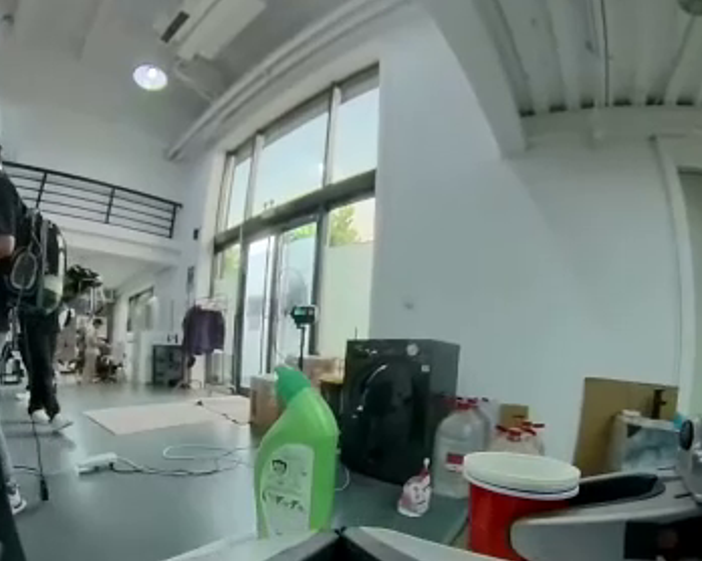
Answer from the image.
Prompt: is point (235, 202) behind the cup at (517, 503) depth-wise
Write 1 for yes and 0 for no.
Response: 1

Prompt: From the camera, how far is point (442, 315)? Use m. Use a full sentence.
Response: The camera sees point (442, 315) at a depth of 2.30 metres.

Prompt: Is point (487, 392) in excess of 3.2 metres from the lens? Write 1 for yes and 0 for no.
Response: 0

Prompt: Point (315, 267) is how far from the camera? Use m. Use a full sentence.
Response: Looking through the camera, point (315, 267) is about 3.60 metres away.

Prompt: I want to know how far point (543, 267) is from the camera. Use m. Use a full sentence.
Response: The estimated depth of point (543, 267) from the camera is 1.94 metres.

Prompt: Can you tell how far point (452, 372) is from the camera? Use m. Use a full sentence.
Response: Seen from the camera, point (452, 372) lies at a depth of 1.74 metres.

